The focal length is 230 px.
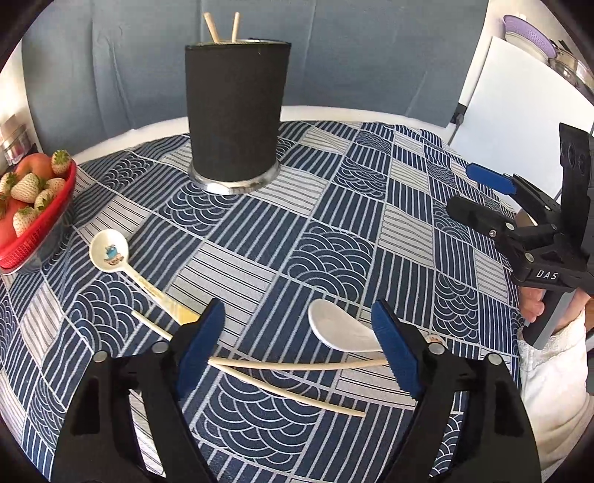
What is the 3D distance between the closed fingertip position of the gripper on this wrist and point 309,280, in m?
0.06

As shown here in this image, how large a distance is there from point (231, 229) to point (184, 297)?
79 mm

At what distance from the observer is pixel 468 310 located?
192 millimetres

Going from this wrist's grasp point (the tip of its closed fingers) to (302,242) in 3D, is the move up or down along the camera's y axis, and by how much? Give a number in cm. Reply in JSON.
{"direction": "up", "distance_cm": 3.5}

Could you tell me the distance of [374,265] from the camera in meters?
0.21

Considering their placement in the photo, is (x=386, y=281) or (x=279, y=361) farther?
(x=386, y=281)

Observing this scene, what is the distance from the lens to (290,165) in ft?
0.96

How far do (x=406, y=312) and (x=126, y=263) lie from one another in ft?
0.83

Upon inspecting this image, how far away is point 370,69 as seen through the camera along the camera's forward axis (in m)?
0.39

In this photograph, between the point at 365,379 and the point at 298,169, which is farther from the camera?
the point at 298,169

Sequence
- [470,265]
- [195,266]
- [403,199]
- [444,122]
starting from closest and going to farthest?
[195,266] < [470,265] < [403,199] < [444,122]

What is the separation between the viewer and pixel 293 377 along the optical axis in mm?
141

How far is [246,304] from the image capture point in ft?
0.56

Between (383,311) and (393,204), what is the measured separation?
217 mm

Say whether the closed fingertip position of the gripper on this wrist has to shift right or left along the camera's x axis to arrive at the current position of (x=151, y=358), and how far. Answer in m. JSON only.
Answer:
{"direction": "left", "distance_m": 0.050}

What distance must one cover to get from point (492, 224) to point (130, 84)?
51.2 centimetres

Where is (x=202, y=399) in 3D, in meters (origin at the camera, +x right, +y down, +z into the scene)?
(-0.064, 0.107, 0.119)

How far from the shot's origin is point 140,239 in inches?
7.39

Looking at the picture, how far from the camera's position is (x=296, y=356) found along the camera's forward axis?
15.0 centimetres

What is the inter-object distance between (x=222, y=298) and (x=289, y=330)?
57 mm

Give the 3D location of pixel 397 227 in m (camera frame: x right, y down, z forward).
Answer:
(0.119, -0.016, 0.251)

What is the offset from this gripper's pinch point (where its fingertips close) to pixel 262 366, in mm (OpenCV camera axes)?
(-23, 50, 8)

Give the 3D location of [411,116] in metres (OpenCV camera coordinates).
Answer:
(0.344, -0.375, 0.545)

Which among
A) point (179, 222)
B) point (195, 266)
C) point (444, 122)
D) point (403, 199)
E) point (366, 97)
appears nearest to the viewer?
point (195, 266)

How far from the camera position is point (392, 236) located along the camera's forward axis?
0.791 ft

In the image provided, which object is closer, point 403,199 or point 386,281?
point 386,281

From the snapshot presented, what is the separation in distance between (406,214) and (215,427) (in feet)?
0.98
